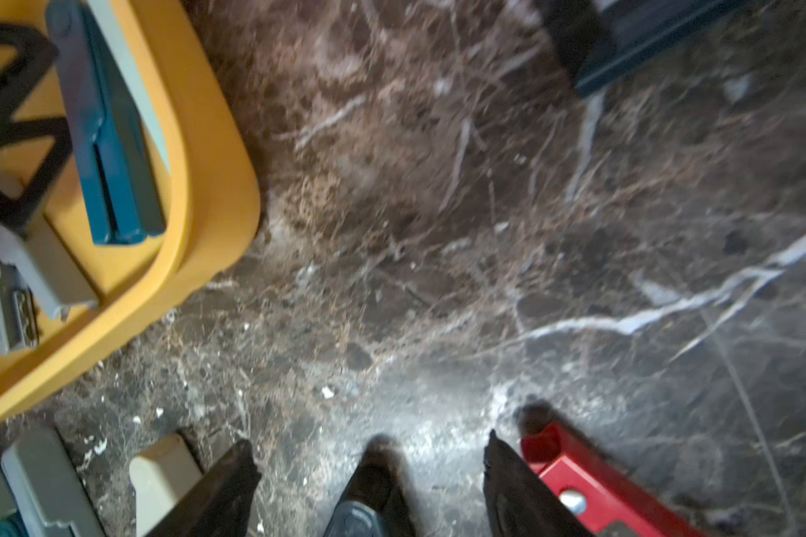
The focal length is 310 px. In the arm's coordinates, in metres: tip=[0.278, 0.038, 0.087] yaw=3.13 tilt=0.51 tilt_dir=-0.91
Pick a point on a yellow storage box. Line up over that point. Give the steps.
Yellow storage box: at (163, 282)
Spot straight below the gripper: (414, 367)
Offset right in the image ≈ -0.091 m
Offset up in the image ≈ 0.047 m
Image right, in the arm's axes = (cos(yaw), sin(yaw)) = (cos(3.13), sin(3.13)) = (-1.000, 0.012)
Image up, in the arm's axes = (-sin(yaw), cos(yaw)) = (-0.012, -1.000)
Move = offset right * image right + offset up * image up = -0.091 * (-1.000, 0.012) + 0.047 * (-0.012, -1.000) = (0.090, -0.048) m
Target = tip + move = (0.278, 0.038) + (0.090, -0.048) = (0.368, -0.010) m
Length of the move = sqrt(0.090^2 + (-0.048)^2) = 0.102 m
Lined up before moving (within 0.02 m)? 0.102 >= 0.02, so no
